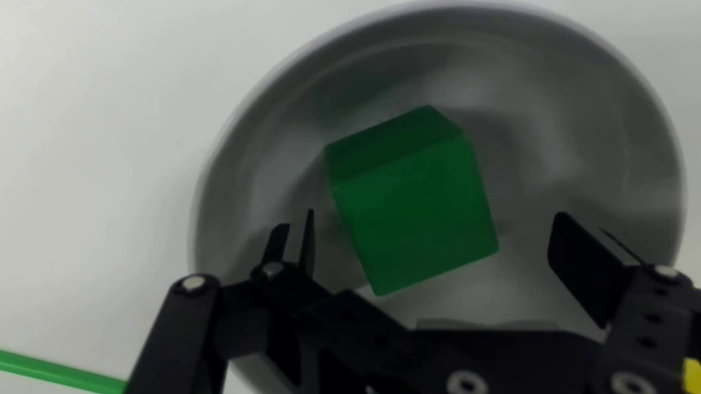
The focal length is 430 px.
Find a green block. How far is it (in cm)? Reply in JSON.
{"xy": [414, 214], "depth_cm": 15.7}
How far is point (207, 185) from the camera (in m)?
0.126
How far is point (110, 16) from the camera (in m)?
0.180
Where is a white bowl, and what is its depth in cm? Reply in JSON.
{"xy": [647, 144], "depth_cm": 14.4}
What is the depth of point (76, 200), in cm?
20.4
